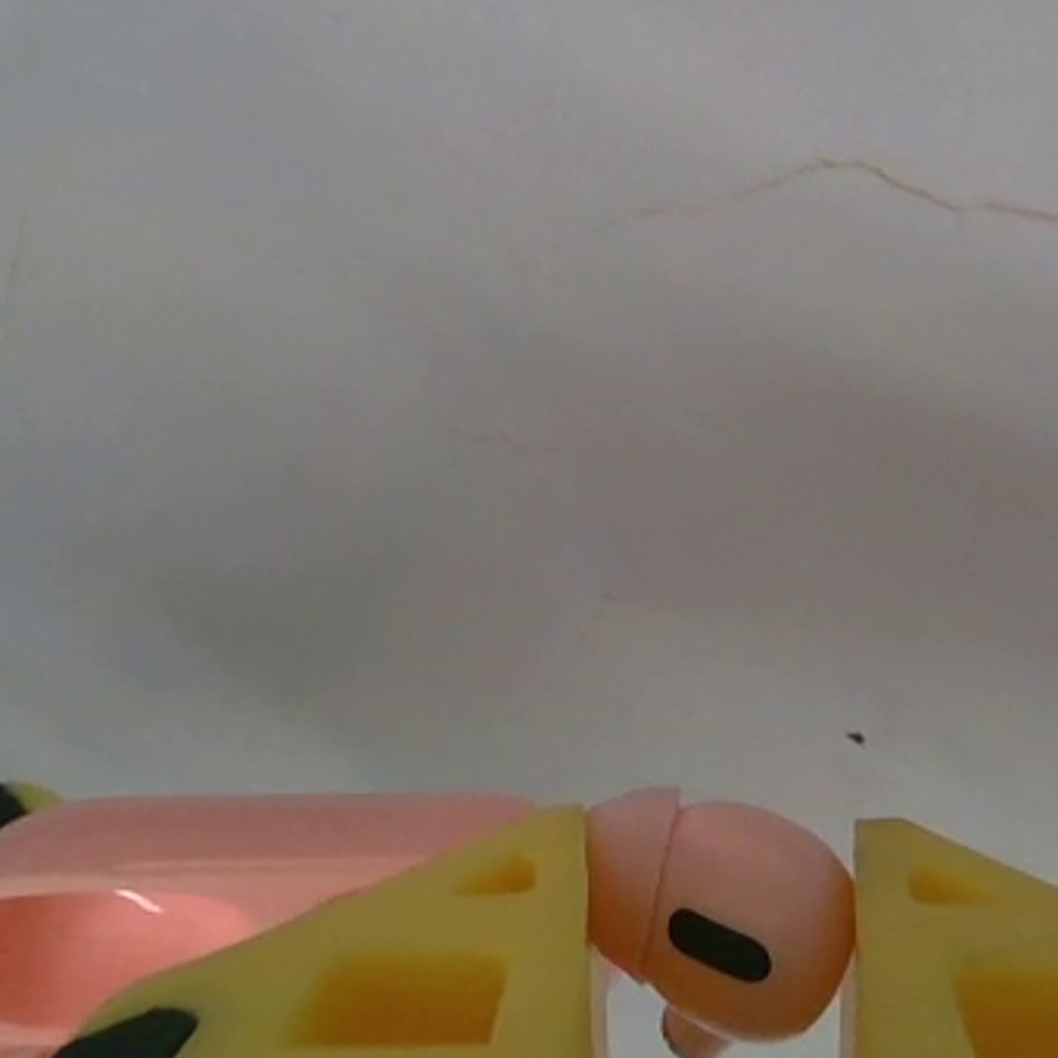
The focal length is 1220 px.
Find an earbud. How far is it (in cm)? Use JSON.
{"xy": [723, 900], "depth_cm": 8.3}
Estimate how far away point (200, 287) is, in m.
0.356
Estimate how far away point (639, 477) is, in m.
0.302
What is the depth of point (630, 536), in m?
0.296
